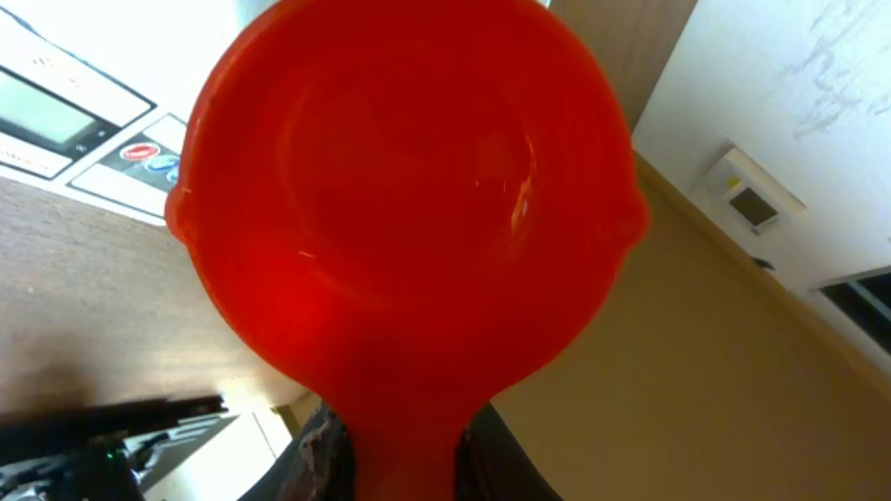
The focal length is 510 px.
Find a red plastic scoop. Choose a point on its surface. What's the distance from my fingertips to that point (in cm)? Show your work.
Where the fingertips would meet: pixel (411, 410), depth ≈ 9.5 cm
Red plastic scoop: pixel (406, 212), depth ≈ 7.6 cm
Ahead = object depth − fingertip depth = 7.6 − 9.5 = -1.9 cm
Right of the fingertips ≈ 0.0 cm
Down from the fingertips ≈ -3.7 cm
Straight-line distance = √(ahead² + right² + down²) = √((-1.9)² + 0.0² + (-3.7)²) = 4.2 cm
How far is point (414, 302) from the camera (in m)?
0.075
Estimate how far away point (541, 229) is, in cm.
7.2
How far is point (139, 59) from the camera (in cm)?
17.9
